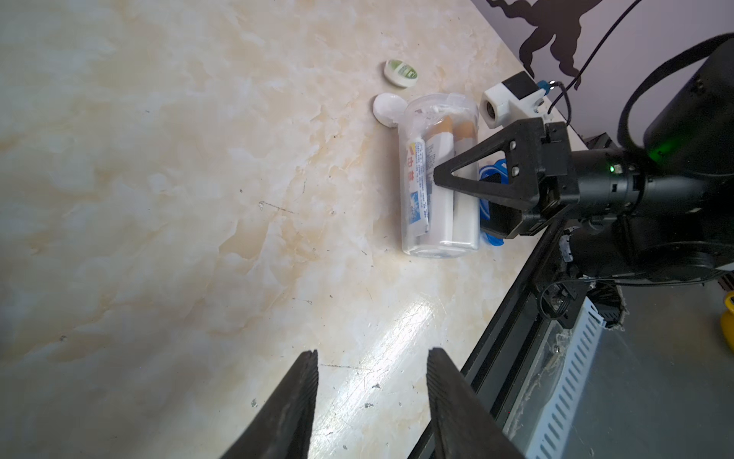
Question: Which is closer: the toothpaste tube at (416, 179), the white tub at (388, 109)?
Answer: the toothpaste tube

Question: Which is closer: point (507, 301), point (657, 175)?
Answer: point (657, 175)

Question: Which is closer: point (310, 36), point (294, 125)?
Answer: point (294, 125)

Question: Compute the depth of point (126, 194) in camera coordinates. Report lengths in centimeters.
Answer: ~19.6 centimeters

Question: What depth would a depth sensor at the camera report for point (181, 390) (centimeters)?
Answer: ~17.4 centimeters

Question: How far does point (563, 191) lie from the point of view of this shot (centimeters)?
Answer: ~19.0 centimeters

